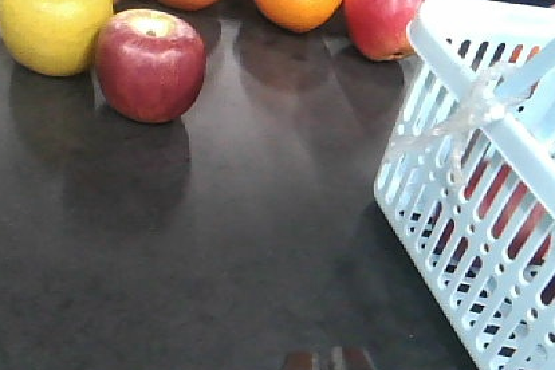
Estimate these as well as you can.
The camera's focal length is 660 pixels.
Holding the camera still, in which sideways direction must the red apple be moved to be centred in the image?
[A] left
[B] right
B
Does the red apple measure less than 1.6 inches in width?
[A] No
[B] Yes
A
